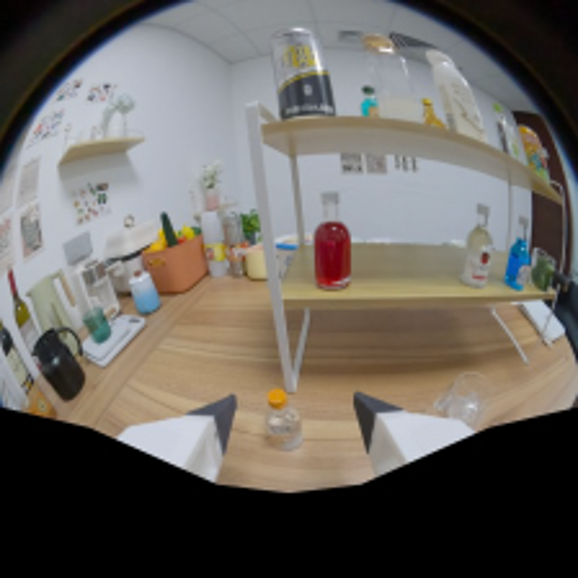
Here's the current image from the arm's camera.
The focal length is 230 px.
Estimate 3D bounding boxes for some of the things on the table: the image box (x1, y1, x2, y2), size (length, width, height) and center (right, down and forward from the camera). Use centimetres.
- small glass bottle: [266, 390, 302, 452]; [3.5, 2.4, 9.9]; [-0.4, 14.7, 20.3] cm

